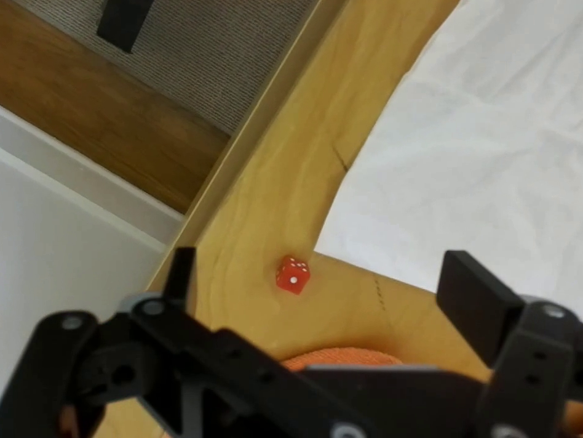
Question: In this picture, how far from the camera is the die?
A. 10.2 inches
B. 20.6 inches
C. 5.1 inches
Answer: A.

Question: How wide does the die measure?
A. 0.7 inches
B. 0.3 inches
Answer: A.

